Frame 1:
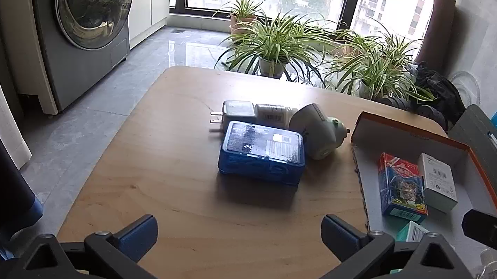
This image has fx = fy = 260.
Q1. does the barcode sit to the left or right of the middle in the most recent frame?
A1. Right

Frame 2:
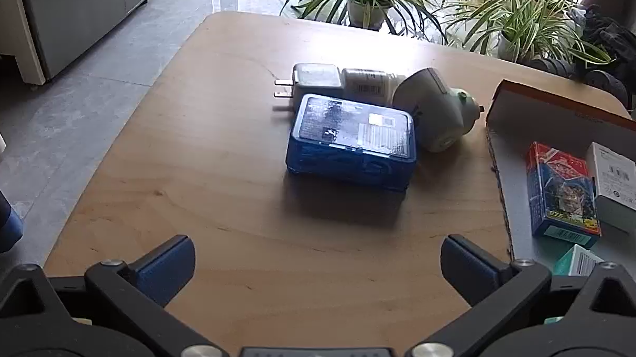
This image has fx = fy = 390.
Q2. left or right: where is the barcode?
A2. Right

